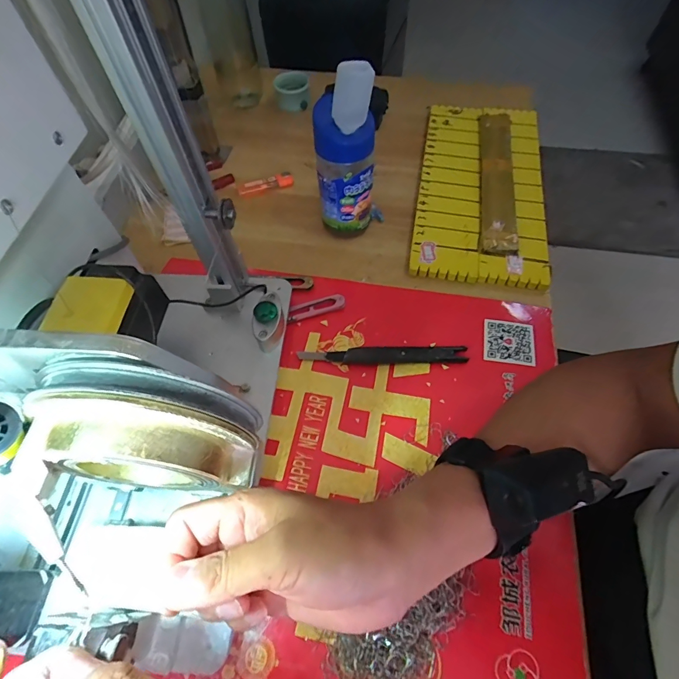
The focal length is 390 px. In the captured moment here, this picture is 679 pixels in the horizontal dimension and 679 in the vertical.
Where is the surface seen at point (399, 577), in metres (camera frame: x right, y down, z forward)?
(0.032, 0.125, 0.203)

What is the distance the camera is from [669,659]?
0.28m

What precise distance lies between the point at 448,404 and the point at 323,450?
13.2cm

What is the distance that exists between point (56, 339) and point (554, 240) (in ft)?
4.95

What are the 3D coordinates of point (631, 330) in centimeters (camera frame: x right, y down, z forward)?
(108.7, -3.4, 143.4)

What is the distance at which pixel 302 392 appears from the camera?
394 millimetres

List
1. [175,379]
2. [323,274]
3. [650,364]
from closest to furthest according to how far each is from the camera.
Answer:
[175,379] < [650,364] < [323,274]

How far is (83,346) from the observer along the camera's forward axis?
181 millimetres

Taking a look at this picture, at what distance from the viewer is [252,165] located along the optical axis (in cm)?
61.0

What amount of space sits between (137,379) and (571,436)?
279 millimetres

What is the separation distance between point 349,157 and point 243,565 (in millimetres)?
376

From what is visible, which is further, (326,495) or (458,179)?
(458,179)

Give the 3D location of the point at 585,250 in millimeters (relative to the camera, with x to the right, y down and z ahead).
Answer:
(861, -313, 1350)

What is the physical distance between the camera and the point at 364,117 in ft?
1.26

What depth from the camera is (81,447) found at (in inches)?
6.90

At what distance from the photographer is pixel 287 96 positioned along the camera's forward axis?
0.64 metres

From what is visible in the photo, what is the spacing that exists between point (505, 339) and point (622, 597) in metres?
0.25

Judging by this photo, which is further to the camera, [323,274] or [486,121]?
[486,121]

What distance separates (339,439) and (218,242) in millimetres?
215

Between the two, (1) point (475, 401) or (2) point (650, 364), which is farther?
(1) point (475, 401)

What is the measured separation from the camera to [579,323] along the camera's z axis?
1.45 m

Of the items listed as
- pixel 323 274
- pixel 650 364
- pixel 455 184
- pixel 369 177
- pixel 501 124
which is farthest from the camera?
pixel 501 124

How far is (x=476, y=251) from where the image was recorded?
0.47 meters
